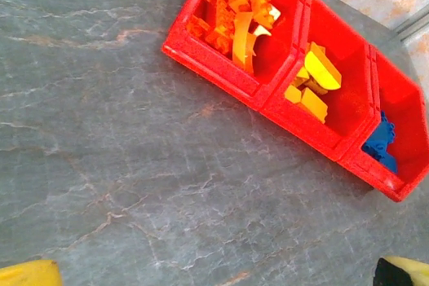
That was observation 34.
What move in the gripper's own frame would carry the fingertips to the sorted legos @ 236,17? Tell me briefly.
Estimate: 21 mm to the right, 57 mm up and 312 mm forward.
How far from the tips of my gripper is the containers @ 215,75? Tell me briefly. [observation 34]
It's 257 mm.
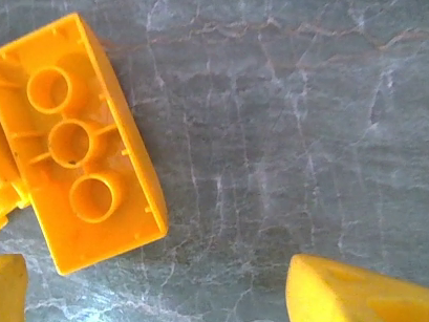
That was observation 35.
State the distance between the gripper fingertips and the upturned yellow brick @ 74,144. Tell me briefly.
Around 44 mm, I'd say.
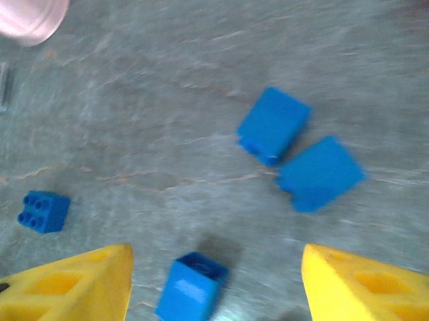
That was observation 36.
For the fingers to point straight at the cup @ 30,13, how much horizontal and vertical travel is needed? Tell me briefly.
That's 193 mm to the left and 90 mm up.
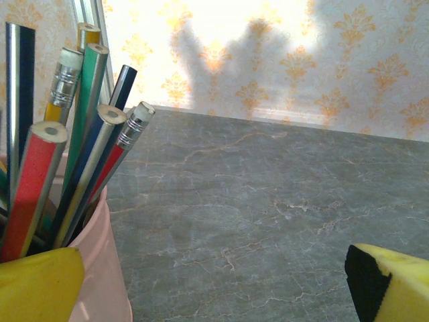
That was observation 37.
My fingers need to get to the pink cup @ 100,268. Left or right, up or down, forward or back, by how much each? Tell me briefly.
The pink cup @ 100,268 is 52 mm to the left, 24 mm down and 16 mm forward.
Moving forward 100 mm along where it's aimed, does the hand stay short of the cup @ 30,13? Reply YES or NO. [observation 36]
YES.
